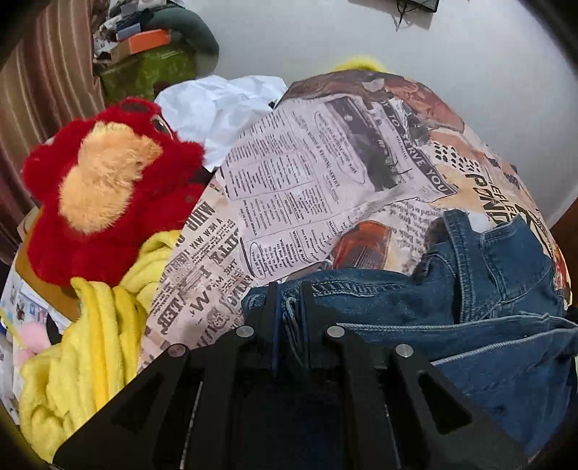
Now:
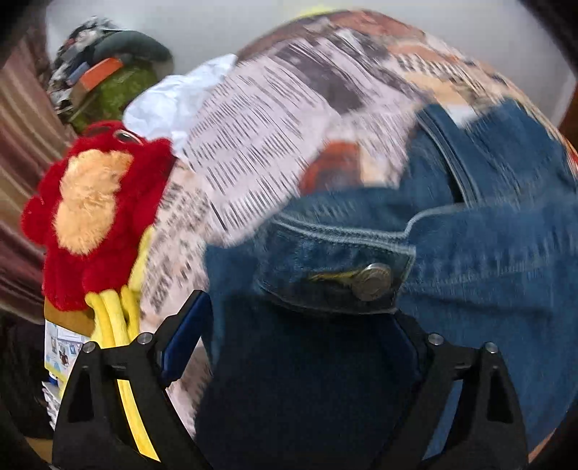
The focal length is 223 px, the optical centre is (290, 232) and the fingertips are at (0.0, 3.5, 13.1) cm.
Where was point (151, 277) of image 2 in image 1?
[163, 293]
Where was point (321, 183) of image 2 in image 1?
[349, 257]
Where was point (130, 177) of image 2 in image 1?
[152, 171]
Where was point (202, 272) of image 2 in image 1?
[222, 308]
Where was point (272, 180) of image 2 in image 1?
[303, 236]
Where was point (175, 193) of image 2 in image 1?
[205, 215]
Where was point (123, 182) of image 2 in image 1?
[144, 173]
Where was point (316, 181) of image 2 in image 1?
[345, 253]
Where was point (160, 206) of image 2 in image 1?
[187, 224]
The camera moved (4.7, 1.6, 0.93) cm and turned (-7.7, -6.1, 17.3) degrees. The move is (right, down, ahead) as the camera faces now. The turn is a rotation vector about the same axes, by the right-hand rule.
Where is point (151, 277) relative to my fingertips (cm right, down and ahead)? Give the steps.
Same point in image 1: (163, 293)
Lens distortion: too large to triangulate
Estimated depth ≈ 15.5 cm
Right of the camera ≈ -11.5 cm
Down from the camera ≈ 3.7 cm
Offset = (right, down, depth) − fingertips = (-11.5, 3.7, 15.5) − (0.0, 3.5, 13.1) = (-11.5, 0.2, 2.4) cm
Between the fingers? no
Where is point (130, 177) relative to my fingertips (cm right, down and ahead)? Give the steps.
Same point in image 1: (152, 171)
Lens distortion: too large to triangulate
Estimated depth ≈ 23.0 cm
Right of the camera ≈ -21.1 cm
Down from the camera ≈ -7.3 cm
Offset = (right, down, depth) − fingertips = (-21.1, -7.3, 23.0) − (0.0, 3.5, 13.1) = (-21.1, -10.8, 9.9) cm
Between the fingers? no
